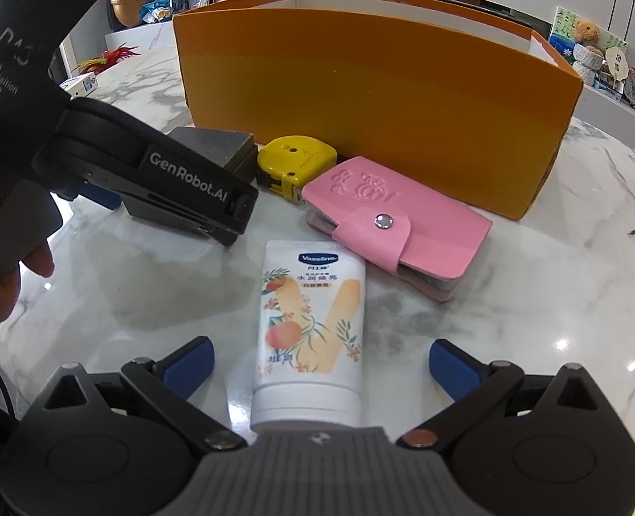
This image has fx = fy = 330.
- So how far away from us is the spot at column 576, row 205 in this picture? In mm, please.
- 228 mm
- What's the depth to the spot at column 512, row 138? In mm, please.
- 169 mm
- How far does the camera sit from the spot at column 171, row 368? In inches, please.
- 3.8 in
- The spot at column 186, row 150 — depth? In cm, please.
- 10.5 cm
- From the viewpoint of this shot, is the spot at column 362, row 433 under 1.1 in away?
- No
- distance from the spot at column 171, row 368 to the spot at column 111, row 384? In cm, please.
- 2.4 cm
